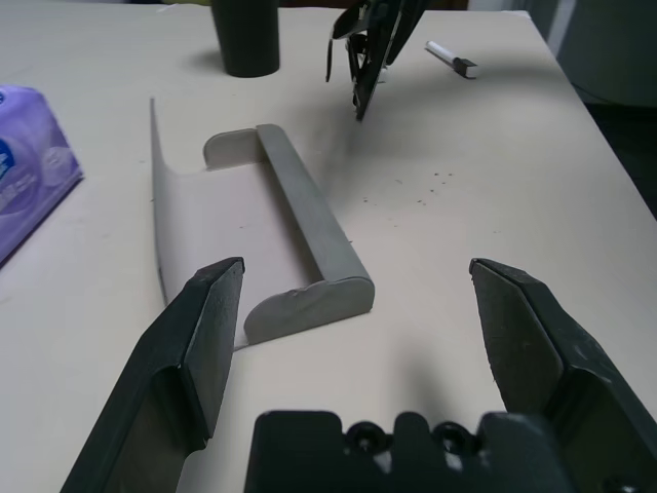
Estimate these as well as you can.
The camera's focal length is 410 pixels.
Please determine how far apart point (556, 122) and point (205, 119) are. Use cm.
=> 30cm.
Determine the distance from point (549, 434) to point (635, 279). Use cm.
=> 18cm.
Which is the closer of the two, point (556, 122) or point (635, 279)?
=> Point (635, 279).
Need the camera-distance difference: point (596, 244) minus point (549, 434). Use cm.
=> 16cm.
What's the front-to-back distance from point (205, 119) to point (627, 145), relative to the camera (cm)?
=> 153cm.
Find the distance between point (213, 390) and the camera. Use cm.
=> 9cm.
